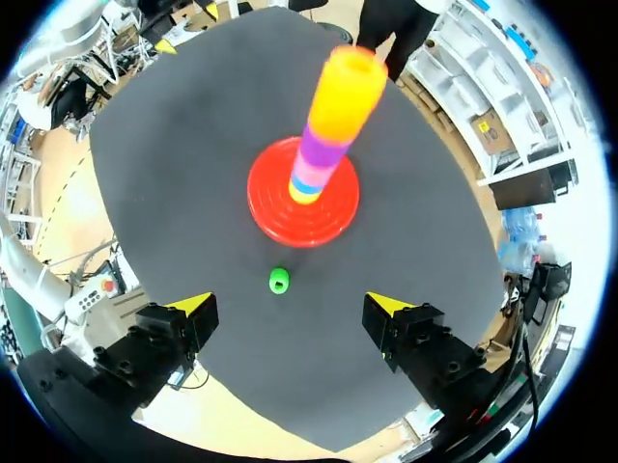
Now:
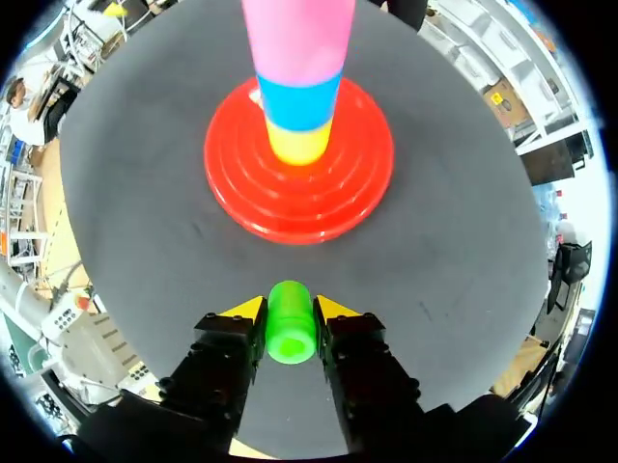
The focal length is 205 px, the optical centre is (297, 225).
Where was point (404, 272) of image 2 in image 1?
[361, 267]
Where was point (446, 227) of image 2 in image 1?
[393, 241]
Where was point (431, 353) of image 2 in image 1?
hidden
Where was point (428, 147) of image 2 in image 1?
[386, 190]
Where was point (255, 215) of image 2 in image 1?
[278, 228]
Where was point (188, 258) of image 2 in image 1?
[230, 250]
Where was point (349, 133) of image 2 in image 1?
[334, 185]
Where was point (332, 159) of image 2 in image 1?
[323, 200]
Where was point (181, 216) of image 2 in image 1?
[226, 224]
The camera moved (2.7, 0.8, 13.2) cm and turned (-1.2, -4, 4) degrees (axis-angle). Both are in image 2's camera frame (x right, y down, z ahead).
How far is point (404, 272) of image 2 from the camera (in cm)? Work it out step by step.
In image 1: (361, 267)
Lens distortion: too large to triangulate
Estimated depth ≈ 17.6 cm
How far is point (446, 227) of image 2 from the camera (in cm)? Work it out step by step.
In image 1: (393, 241)
Lens distortion: too large to triangulate
Estimated depth ≈ 17.6 cm
